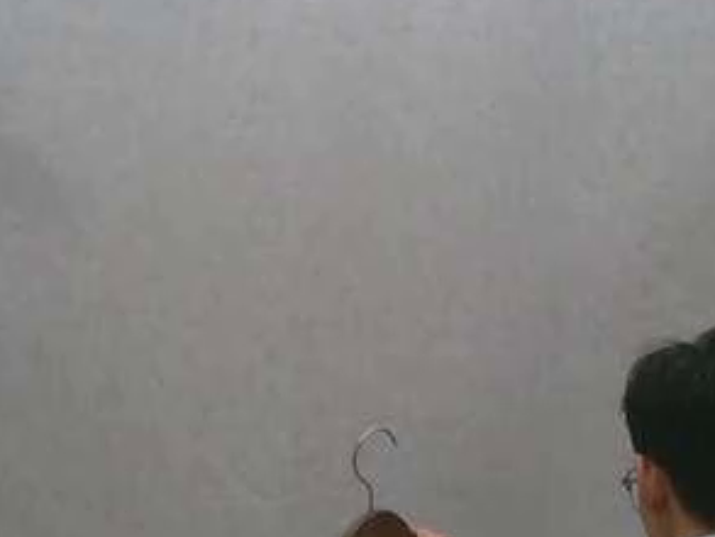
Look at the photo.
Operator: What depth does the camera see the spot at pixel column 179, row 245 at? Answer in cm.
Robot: roughly 169.3 cm
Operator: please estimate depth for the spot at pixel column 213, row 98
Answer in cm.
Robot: roughly 175.0 cm
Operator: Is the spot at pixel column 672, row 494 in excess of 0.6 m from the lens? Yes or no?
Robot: yes
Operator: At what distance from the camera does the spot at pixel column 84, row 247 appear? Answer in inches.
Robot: roughly 66.4 in
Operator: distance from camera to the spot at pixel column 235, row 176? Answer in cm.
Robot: roughly 172.3 cm
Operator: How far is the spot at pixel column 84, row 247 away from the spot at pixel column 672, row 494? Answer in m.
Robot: roughly 1.162 m
